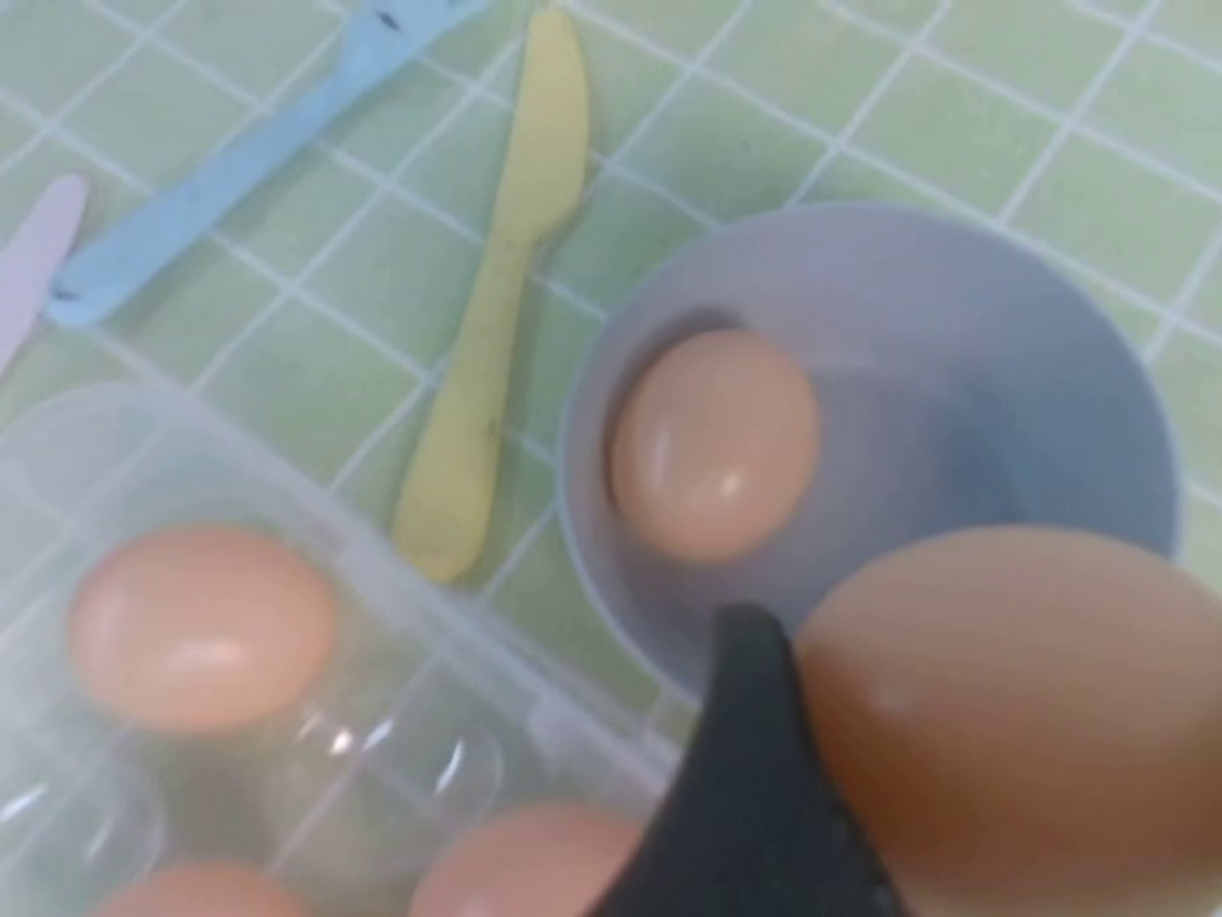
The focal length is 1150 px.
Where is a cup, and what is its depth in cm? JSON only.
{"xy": [993, 383], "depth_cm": 26.5}
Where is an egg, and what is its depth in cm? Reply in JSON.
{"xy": [1012, 709], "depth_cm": 10.1}
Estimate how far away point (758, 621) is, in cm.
10.9
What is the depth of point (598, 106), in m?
0.341
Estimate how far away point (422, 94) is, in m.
0.350
